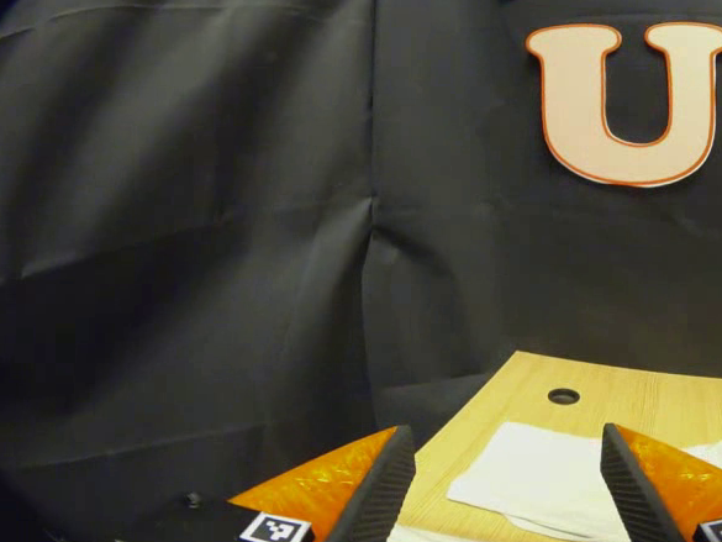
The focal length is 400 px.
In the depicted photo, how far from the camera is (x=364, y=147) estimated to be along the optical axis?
2.415 feet

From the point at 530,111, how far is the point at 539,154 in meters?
0.091

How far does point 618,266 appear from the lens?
55.8 centimetres

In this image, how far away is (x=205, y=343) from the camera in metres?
0.621

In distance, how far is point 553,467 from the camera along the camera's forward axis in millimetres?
422

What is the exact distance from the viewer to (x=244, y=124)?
0.586 metres

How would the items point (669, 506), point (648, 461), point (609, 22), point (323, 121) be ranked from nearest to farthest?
point (669, 506), point (648, 461), point (609, 22), point (323, 121)

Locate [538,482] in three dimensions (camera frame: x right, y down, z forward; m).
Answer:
(0.197, 0.312, 0.400)

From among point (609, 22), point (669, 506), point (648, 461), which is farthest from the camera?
point (609, 22)

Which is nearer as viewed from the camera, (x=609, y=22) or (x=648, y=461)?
(x=648, y=461)

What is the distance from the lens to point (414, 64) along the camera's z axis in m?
0.651

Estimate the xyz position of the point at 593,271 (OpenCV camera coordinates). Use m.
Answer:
(0.399, 0.001, 0.598)

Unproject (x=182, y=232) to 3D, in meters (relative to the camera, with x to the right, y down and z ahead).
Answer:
(-0.286, -0.061, 0.571)

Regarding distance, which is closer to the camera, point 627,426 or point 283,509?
point 283,509

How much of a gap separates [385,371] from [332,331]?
165 mm

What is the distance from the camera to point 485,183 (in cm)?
69.3

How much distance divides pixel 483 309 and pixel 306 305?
1.162 ft

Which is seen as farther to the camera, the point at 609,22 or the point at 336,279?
the point at 336,279

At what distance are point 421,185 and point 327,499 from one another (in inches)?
26.76

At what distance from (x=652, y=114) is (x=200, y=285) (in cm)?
76.6

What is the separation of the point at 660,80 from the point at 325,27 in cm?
58.8

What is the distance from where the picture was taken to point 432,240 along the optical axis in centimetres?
74.3

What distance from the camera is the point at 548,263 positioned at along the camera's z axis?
0.657 m
